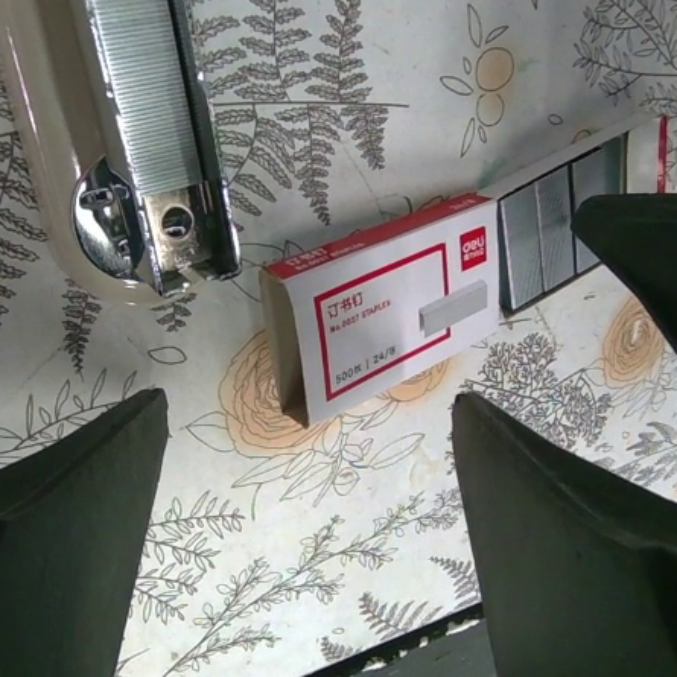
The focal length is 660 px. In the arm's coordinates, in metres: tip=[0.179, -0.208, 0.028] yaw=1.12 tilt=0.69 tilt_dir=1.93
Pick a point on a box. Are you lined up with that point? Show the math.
Box: at (381, 300)
Spot straight below the gripper: (309, 400)
Error right in the image ≈ 0.022 m
Error up in the image ≈ 0.018 m
Image right, in the arm's axes = (cos(yaw), sin(yaw)) = (cos(1.12), sin(1.12)) = (0.436, 0.900)
Image up, in the arm's axes = (-sin(yaw), cos(yaw)) = (-0.900, 0.436)
Move = error right × image right + error up × image up = 0.022 × (0.436, 0.900) + 0.018 × (-0.900, 0.436) = (-0.007, 0.028) m
Goal = tip + move = (0.179, -0.208) + (-0.007, 0.028) = (0.172, -0.180) m
Length of the move = √((-0.007)² + 0.028²) = 0.029 m
Lined up (within 0.02 m)? 0.029 ≥ 0.02, so no
